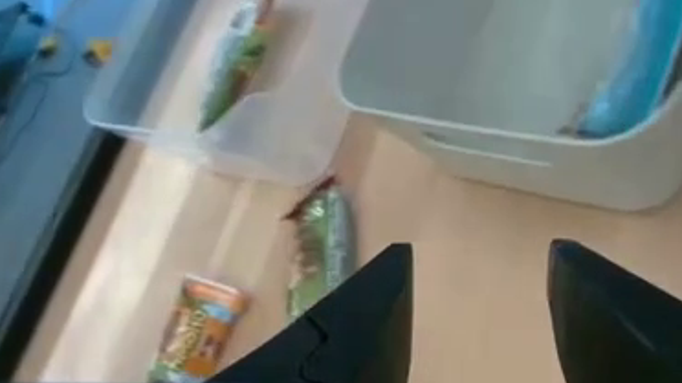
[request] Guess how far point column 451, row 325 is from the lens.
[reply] 26.0 cm
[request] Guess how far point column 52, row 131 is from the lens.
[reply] 254.4 cm
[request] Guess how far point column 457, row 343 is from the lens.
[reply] 25.5 cm
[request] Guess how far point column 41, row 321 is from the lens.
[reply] 43.7 cm
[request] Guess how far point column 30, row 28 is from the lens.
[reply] 307.7 cm
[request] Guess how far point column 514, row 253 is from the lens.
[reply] 25.8 cm
